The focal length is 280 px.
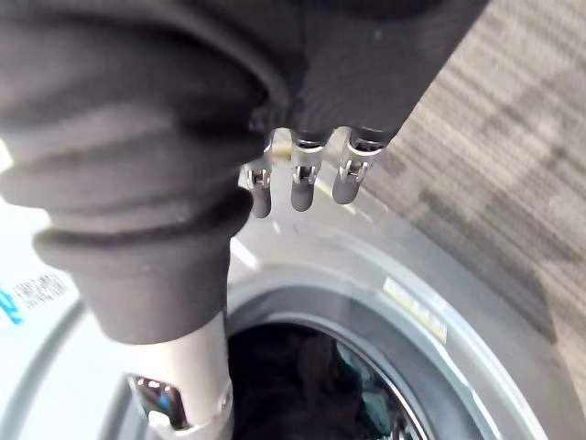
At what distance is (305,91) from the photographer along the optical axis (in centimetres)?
6.7

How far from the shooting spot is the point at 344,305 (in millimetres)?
320

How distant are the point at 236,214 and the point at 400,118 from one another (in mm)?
64

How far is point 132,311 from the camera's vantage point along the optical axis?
0.183 feet

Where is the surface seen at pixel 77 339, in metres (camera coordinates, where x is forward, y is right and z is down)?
(0.176, -0.133, 0.070)

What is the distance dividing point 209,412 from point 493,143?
0.529 meters

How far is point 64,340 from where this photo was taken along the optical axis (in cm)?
17.2

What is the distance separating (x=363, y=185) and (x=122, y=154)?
0.558 meters

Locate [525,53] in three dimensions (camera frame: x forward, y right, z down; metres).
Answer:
(0.374, 0.330, -0.244)

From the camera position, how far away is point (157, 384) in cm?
6.3

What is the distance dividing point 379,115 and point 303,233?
0.896ft

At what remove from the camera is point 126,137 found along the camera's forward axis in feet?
0.143

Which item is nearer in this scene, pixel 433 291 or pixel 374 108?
pixel 374 108

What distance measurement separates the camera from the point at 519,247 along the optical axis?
1.519ft

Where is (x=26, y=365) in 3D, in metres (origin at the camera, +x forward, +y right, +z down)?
(0.155, -0.149, 0.077)

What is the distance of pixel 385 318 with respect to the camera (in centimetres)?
33.3

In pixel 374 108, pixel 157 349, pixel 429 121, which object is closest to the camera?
pixel 157 349

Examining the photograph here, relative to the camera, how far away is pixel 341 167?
0.153 meters

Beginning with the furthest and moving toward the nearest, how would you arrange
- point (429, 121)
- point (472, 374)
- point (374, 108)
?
point (429, 121)
point (472, 374)
point (374, 108)

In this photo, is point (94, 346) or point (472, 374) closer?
point (94, 346)

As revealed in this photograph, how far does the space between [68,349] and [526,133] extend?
1.923 feet

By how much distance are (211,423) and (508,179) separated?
53.6cm

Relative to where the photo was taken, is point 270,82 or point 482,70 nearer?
point 270,82
